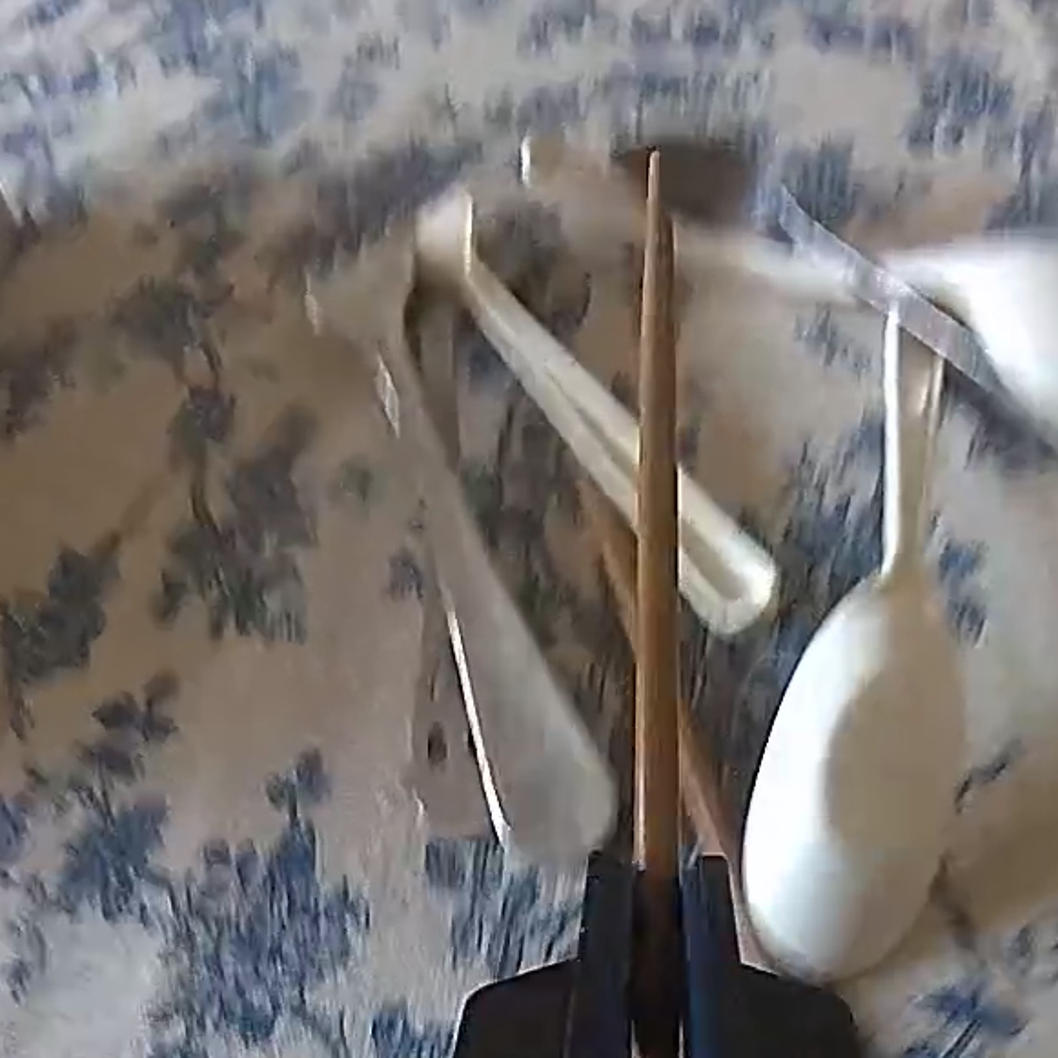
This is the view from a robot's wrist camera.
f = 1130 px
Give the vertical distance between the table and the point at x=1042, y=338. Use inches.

0.7 in.

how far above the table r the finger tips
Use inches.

1.4 in.

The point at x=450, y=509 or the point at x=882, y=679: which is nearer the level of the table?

The point at x=450, y=509.

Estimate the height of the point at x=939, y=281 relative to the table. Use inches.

0.6 in.

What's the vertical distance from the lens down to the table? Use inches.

6.4 in.

